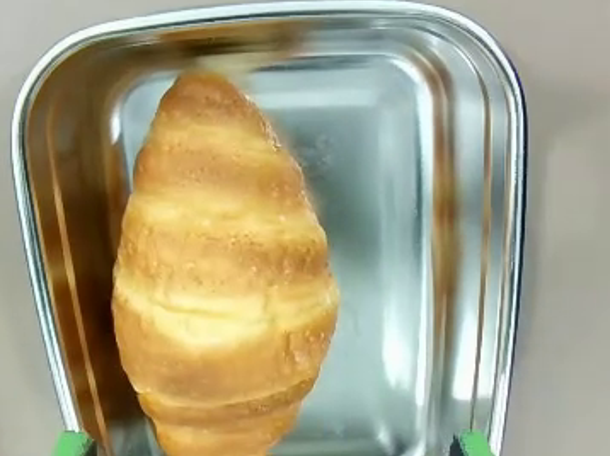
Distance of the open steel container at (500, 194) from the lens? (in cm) 15.6 centimetres.
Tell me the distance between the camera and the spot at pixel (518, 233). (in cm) 15.2 centimetres.
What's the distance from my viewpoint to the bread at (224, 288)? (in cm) 16.0 centimetres.
